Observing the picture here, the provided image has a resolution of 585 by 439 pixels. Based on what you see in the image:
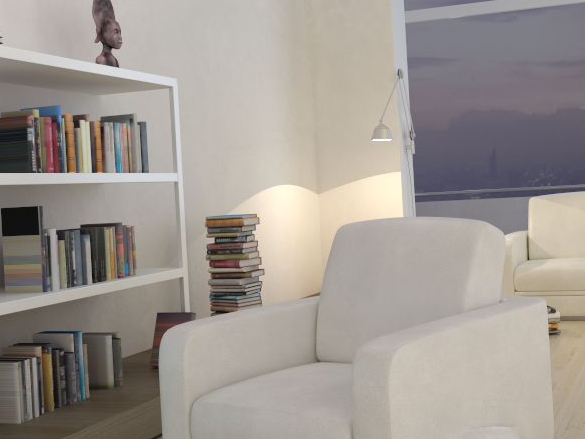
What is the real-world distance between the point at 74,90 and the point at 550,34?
11677mm

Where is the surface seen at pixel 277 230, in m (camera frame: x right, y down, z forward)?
(-0.10, 0.08, 6.46)

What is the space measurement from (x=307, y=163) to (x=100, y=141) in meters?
3.21

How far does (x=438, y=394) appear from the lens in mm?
2320

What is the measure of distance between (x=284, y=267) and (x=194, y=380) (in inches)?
150

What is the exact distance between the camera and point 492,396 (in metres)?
2.51

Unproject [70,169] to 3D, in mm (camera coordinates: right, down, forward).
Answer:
(-907, -208, 3743)

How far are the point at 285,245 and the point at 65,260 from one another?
3.00 meters

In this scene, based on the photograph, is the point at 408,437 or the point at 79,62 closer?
the point at 408,437

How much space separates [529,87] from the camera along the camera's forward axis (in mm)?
14337

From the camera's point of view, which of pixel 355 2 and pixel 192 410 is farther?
pixel 355 2

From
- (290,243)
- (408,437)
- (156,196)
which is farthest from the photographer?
(290,243)

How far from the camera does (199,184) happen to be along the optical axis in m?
5.48

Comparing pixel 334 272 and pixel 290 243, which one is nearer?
pixel 334 272

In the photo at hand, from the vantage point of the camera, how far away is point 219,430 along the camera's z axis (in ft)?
8.56

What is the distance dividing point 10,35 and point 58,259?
3.54 ft

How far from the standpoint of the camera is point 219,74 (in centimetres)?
576

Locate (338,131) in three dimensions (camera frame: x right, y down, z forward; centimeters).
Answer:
(37, -70, 708)

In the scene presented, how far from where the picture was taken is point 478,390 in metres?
2.46

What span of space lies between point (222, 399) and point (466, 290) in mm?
801

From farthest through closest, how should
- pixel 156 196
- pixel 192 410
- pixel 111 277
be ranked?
pixel 156 196 → pixel 111 277 → pixel 192 410

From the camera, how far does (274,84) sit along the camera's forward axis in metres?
6.51

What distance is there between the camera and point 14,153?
3531mm
